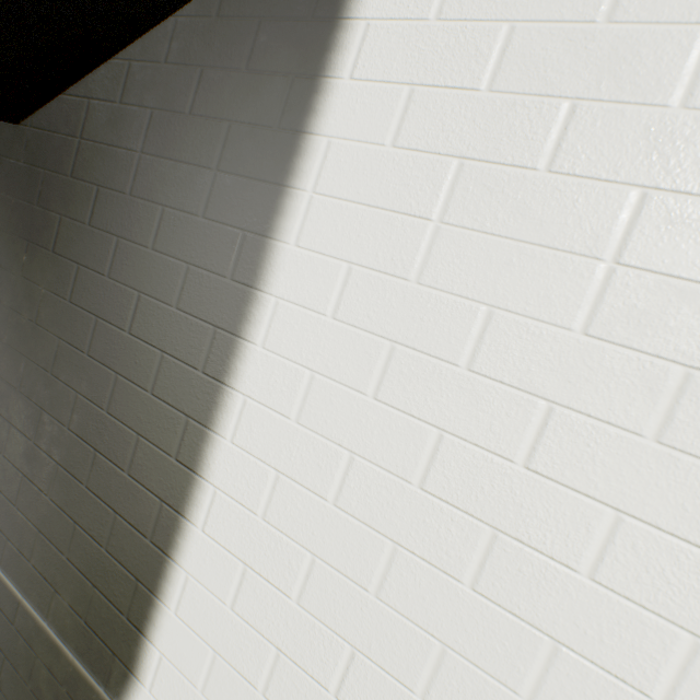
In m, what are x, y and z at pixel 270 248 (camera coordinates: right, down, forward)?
(-0.25, -0.32, 1.11)

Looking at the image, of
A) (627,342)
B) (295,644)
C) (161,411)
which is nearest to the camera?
(627,342)

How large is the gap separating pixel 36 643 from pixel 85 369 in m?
1.25

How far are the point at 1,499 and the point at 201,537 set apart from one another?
125cm

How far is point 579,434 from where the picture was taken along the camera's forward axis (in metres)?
0.78

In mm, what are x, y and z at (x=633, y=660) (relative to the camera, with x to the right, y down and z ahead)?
(599, 655, 739)

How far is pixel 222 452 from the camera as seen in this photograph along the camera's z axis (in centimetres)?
117

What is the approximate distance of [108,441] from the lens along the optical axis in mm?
1384

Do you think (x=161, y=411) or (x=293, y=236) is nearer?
(x=293, y=236)

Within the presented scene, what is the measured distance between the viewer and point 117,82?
55.4 inches

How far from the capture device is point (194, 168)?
4.07 feet

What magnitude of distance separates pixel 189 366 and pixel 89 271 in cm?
68

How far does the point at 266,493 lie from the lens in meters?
1.10

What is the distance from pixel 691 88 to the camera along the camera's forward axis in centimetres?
72

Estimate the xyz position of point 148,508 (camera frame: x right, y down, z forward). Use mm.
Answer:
(-745, 584, 1293)

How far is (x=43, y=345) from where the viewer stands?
5.13ft

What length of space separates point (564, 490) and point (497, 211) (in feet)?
2.21

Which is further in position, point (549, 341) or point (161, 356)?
point (161, 356)

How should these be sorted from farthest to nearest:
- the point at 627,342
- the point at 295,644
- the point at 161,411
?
the point at 161,411, the point at 295,644, the point at 627,342

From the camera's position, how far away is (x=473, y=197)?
0.88 meters

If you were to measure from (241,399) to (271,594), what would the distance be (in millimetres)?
607

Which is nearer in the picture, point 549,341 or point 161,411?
point 549,341

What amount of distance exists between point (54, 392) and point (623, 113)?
2154 millimetres
